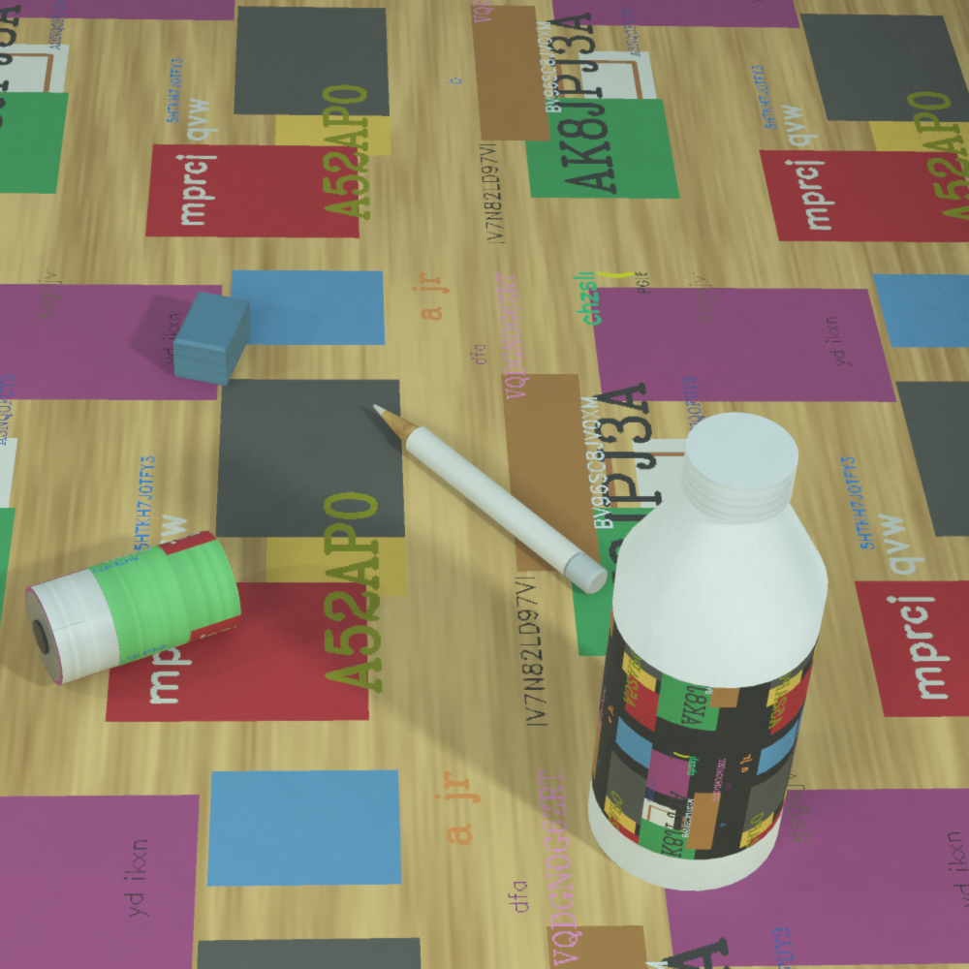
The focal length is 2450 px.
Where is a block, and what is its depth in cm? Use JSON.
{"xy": [212, 338], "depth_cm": 88.1}
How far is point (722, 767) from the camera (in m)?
0.69
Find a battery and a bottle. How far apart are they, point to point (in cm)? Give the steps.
Battery: pixel (133, 607), depth ≈ 76.9 cm
Bottle: pixel (707, 664), depth ≈ 66.6 cm
Difference across the image ≈ 17.1 cm
Depth difference = 76.9 − 66.6 = 10.3 cm
Straight-line distance = √(difference across the image² + depth difference²) = √(17.1² + 10.3²) = 20.0 cm
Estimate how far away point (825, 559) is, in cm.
84.0
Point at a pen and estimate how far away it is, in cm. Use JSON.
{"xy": [498, 504], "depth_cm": 83.9}
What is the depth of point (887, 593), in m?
0.83
